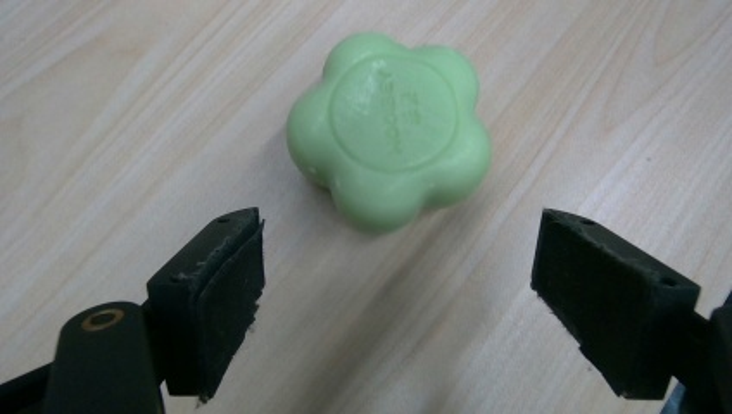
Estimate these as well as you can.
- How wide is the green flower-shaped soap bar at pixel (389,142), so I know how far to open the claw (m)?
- 0.062 m
